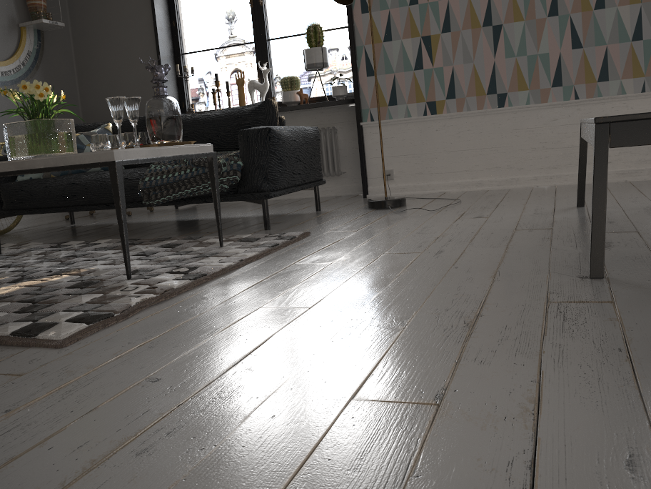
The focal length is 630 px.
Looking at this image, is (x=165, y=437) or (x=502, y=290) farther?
(x=502, y=290)

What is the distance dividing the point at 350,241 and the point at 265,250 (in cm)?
40

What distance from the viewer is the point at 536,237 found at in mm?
2557

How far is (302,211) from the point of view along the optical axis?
14.5 ft

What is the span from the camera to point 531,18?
4.42 m

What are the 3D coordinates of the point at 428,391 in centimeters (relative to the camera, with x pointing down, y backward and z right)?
(26, -115, 18)

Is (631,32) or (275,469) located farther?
(631,32)

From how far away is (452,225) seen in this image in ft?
10.2

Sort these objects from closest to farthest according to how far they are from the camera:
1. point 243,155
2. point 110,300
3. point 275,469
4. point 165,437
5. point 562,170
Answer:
point 275,469 → point 165,437 → point 110,300 → point 243,155 → point 562,170

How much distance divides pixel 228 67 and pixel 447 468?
40.3 m

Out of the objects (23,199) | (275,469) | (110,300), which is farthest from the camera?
(23,199)

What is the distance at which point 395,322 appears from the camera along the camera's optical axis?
62.2 inches

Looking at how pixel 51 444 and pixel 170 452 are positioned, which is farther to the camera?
pixel 51 444

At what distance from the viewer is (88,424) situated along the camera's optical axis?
115cm

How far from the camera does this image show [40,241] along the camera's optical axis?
13.4 ft

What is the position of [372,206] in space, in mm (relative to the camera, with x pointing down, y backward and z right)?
(-247, -4133, 306)

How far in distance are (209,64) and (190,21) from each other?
3005 millimetres

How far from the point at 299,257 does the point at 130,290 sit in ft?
2.36

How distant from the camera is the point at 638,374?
113cm

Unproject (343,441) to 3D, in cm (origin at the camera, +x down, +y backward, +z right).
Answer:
(30, -99, 3)

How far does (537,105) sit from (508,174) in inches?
21.1

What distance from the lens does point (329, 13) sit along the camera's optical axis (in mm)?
36167

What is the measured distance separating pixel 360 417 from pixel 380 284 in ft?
3.16
